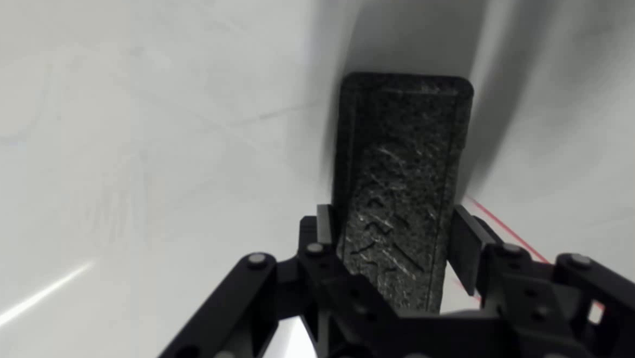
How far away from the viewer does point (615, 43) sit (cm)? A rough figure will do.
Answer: around 15 cm
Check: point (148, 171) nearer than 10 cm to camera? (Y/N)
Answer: N
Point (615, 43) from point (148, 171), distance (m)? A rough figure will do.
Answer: around 0.22 m
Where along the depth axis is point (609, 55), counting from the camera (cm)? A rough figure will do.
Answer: around 15 cm
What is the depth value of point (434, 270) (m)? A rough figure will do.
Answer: around 0.16 m
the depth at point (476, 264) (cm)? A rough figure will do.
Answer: around 13 cm
